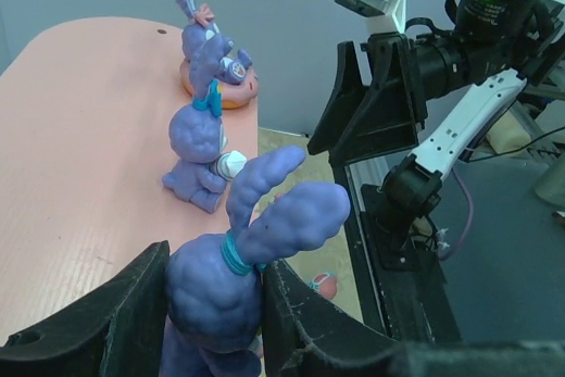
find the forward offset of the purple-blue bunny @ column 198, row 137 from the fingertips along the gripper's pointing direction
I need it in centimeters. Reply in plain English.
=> The along-axis distance from the fingertips to the purple-blue bunny @ column 198, row 137 works out to 7.8 centimeters.
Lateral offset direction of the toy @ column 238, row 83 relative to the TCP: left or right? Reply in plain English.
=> Aligning the TCP with the toy @ column 238, row 83 requires a shift to the right.
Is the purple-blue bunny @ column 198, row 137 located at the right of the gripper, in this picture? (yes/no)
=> no
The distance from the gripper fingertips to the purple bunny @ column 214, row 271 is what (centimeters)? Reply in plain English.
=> Straight-line range from the fingertips to the purple bunny @ column 214, row 271: 2.8 centimeters.
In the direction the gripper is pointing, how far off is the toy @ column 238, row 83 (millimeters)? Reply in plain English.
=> The forward offset of the toy @ column 238, row 83 from the gripper's fingertips along the gripper's pointing direction is 179 millimeters.
